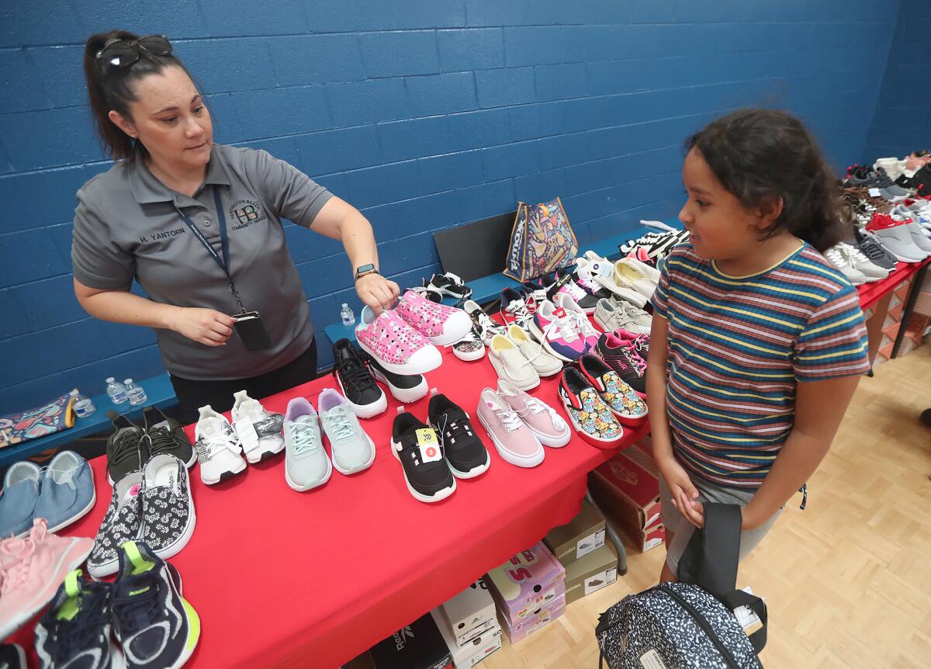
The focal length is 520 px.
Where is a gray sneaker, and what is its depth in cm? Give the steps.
Location: (304, 447)
Edge pixels: (298, 397), (310, 489)
Size in pixels = sqrt((310 - 298)^2 + (489 - 397)^2) = 93 px
Actual size ≈ 17.6 cm
Depth = focal length * actual size / size in pixels = 520 * 17.6 / 93 = 98.4 cm
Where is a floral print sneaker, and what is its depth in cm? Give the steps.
Location: (117, 525)
Edge pixels: (97, 577), (139, 470)
Size in pixels = sqrt((139 - 97)^2 + (577 - 470)^2) = 115 px
Actual size ≈ 18.8 cm
Depth = focal length * actual size / size in pixels = 520 * 18.8 / 115 = 85.0 cm
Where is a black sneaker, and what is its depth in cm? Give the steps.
Location: (420, 459)
Edge pixels: (399, 414), (439, 500)
Size in pixels = sqrt((439 - 399)^2 + (500 - 414)^2) = 95 px
Actual size ≈ 17.2 cm
Depth = focal length * actual size / size in pixels = 520 * 17.2 / 95 = 94.1 cm
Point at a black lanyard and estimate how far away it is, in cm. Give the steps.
Location: (223, 243)
Edge pixels: (212, 186), (242, 312)
Size in pixels = sqrt((242 - 212)^2 + (312 - 186)^2) = 130 px
Actual size ≈ 26.5 cm
Depth = focal length * actual size / size in pixels = 520 * 26.5 / 130 = 106.0 cm
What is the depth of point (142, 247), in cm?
101.5
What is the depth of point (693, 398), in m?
0.91
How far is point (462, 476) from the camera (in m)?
0.95
